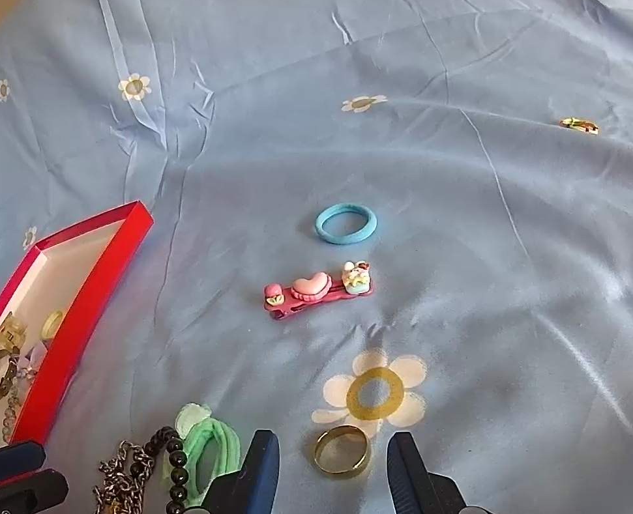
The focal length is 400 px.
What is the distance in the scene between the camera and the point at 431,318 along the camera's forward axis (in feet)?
0.585

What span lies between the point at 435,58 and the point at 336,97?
0.375ft

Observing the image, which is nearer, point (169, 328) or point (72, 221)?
point (169, 328)

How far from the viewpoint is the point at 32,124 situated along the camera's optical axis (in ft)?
1.774

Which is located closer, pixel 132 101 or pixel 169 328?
pixel 169 328

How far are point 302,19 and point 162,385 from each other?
0.448 m

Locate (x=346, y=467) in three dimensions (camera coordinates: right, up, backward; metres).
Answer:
(0.011, -0.079, -0.136)

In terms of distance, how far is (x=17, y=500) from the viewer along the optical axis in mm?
120

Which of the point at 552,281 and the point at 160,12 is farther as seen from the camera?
the point at 160,12

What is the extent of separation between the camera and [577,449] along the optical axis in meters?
0.104

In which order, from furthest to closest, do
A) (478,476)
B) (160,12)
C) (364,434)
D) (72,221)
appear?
(72,221) > (160,12) > (364,434) > (478,476)

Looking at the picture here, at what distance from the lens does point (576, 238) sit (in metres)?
0.173

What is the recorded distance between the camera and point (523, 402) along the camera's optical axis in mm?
128

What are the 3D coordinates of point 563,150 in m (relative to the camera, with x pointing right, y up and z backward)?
(0.155, 0.076, -0.218)

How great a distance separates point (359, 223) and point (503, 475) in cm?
17.0

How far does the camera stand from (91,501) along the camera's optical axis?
165mm

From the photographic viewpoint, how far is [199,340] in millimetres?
228

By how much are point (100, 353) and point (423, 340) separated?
229mm

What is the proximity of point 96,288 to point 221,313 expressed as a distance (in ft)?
0.431

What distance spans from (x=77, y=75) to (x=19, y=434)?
52.0 cm

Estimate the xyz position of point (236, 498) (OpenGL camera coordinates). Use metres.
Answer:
(-0.019, -0.054, -0.078)

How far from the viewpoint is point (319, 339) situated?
19.4 centimetres

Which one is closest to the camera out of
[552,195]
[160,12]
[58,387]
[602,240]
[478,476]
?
[478,476]
